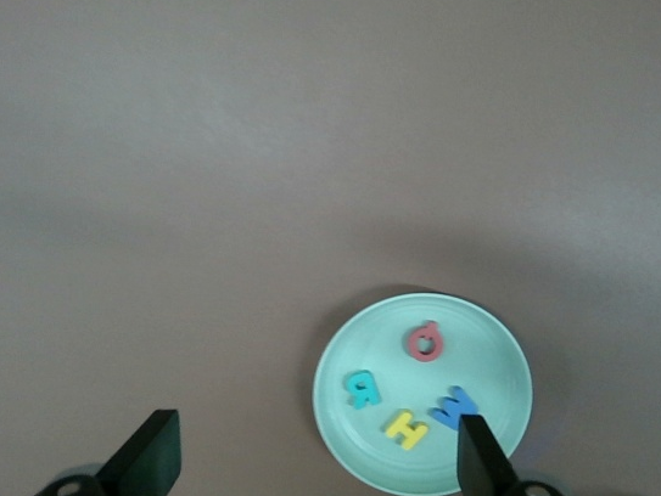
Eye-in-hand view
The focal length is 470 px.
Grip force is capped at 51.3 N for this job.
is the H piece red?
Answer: No, the H is yellow.
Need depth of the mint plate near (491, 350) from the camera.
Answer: 43.4 cm
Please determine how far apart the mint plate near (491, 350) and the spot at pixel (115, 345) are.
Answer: 36.2 cm
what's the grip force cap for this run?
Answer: The grip force cap is 51.3 N.
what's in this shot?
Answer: A wrist-camera view of a round mint plate holding a few colorful letter-shaped pieces on a plain grey-brown surface, with dark gripper fingers at the bottom edge.
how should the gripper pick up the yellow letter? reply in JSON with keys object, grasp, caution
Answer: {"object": "yellow letter", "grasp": "pinch it lightly from above across one of its strokes", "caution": "it's thin, so come down slowly and don't press hard on what's underneath"}
